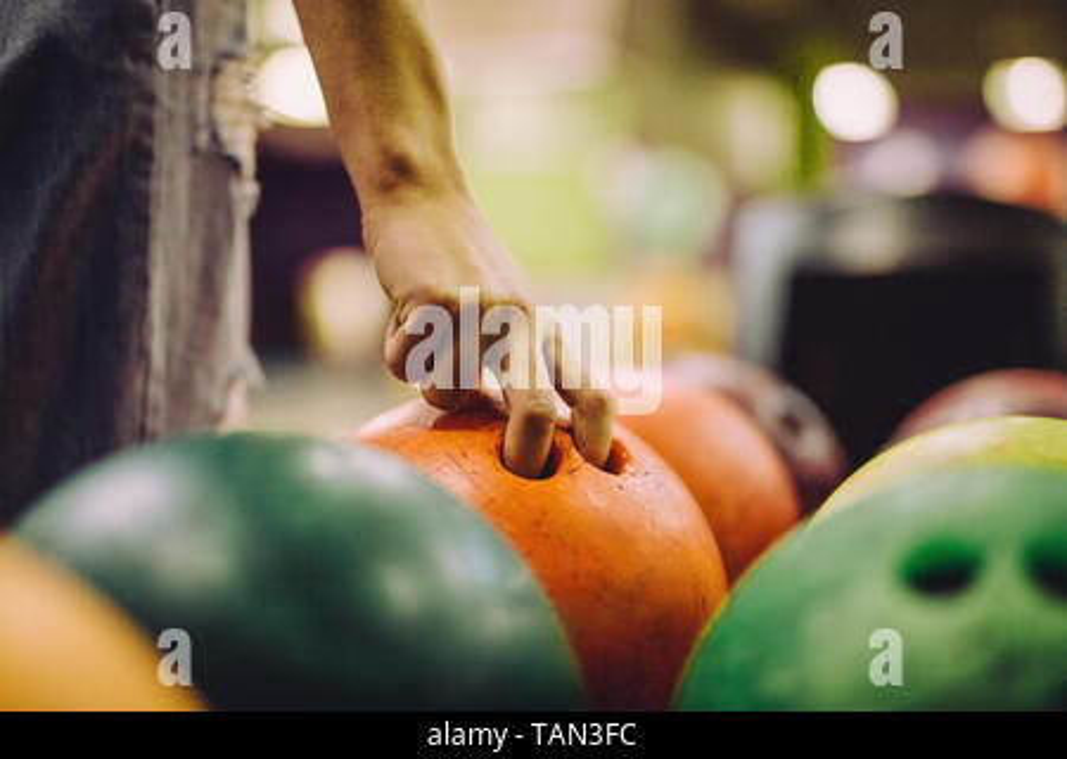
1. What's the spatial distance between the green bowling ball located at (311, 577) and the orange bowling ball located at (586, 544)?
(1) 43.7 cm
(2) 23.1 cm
2
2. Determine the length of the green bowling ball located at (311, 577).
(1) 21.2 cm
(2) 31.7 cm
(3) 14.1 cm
1
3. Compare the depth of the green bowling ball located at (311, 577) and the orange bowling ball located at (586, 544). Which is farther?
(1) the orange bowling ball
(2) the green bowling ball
1
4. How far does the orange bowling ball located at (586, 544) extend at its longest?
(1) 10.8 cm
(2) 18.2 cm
2
